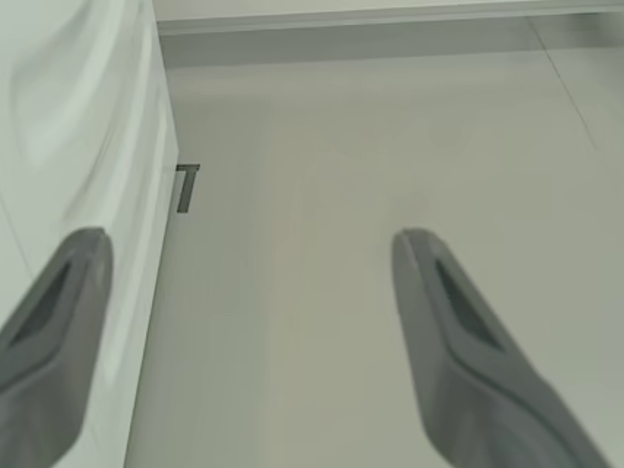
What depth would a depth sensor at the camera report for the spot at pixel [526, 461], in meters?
0.078m
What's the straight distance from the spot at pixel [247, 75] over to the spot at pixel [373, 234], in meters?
0.397m
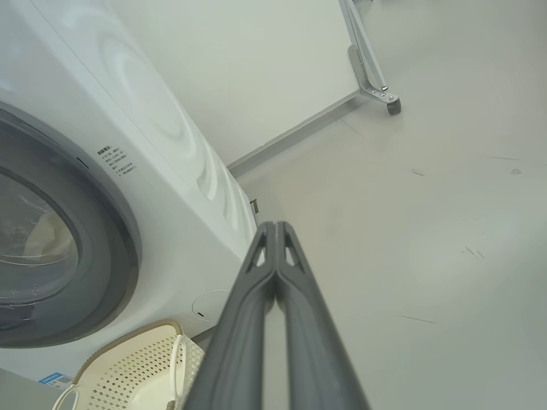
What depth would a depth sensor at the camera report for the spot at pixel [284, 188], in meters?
1.032m
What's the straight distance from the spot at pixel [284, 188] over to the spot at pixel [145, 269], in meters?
0.620m
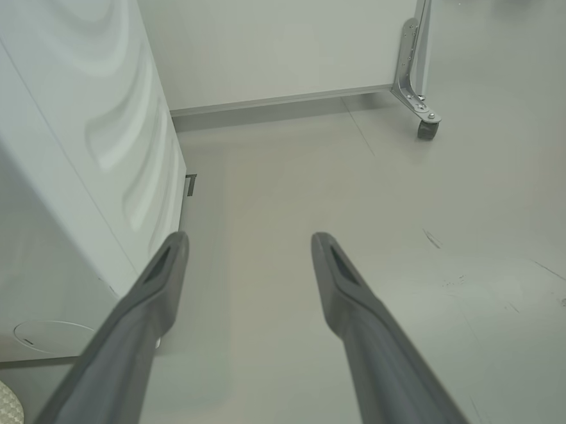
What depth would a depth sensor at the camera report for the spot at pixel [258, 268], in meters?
0.574m
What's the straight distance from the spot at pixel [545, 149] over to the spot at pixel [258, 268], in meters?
0.743m
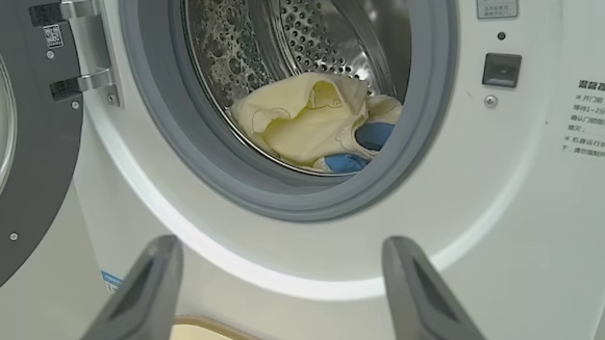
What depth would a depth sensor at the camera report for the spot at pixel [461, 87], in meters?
0.387m
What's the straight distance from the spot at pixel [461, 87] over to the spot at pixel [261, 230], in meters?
0.248m
